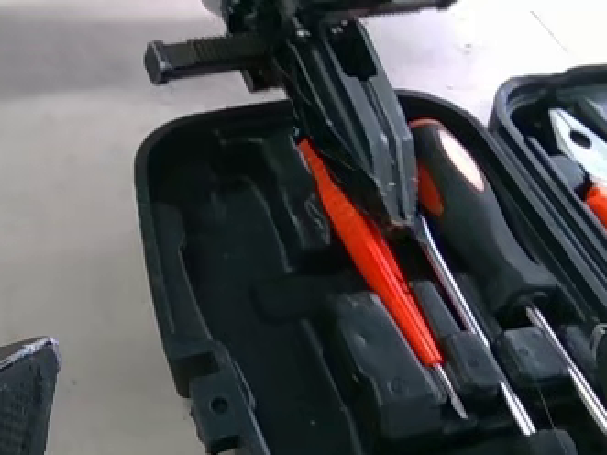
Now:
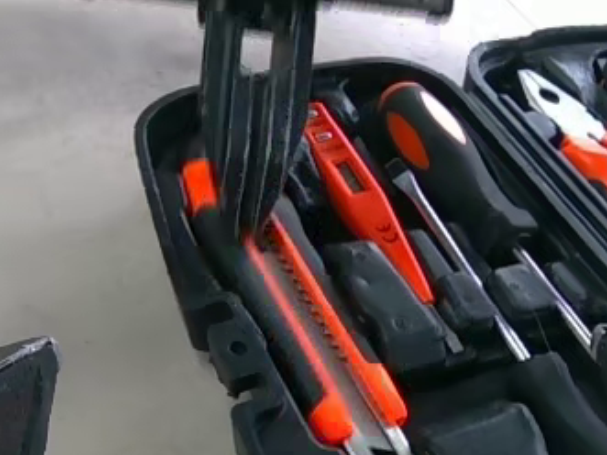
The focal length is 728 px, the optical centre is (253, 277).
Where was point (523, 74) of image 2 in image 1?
[554, 114]
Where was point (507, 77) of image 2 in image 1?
[536, 117]
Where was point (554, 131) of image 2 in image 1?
[582, 179]
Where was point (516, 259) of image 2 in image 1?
[528, 321]
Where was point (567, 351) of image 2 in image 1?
[576, 426]
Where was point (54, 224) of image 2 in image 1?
[46, 252]
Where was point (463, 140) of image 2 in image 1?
[480, 185]
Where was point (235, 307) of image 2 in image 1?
[222, 359]
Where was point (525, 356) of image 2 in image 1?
[530, 430]
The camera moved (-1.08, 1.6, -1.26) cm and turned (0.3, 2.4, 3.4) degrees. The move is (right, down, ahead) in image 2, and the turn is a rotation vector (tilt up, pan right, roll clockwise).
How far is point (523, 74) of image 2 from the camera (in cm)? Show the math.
In image 1: (554, 114)
Lens distortion: small
With the camera's turn undone = (554, 114) rotated by (-0.3, -2.4, -3.4) degrees = (509, 104)
Disparity in y = 104 − 74 = 30 px
Pixels from centre = 104 − 277 = -173 px
Depth = (focal length × move down − pixels from centre × move ahead) / disparity = (728 × 1.6 − (-173) × (-1.26)) / 30 = (1164.8 − 217.98) / 30 = 946.82 / 30 = 31.6 cm
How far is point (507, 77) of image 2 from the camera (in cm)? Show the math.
In image 1: (536, 117)
Lens distortion: small
With the camera's turn undone = (536, 117) rotated by (-0.3, -2.4, -3.4) degrees = (492, 108)
Disparity in y = 108 − 77 = 31 px
Pixels from centre = 108 − 277 = -169 px
Depth = (focal length × move down − pixels from centre × move ahead) / disparity = (728 × 1.6 − (-169) × (-1.26)) / 31 = (1164.8 − 212.94) / 31 = 951.86 / 31 = 30.7 cm
